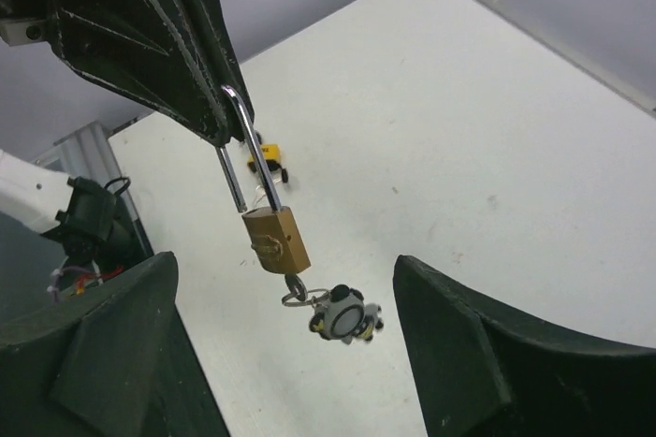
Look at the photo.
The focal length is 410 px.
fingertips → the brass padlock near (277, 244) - 1.3cm.
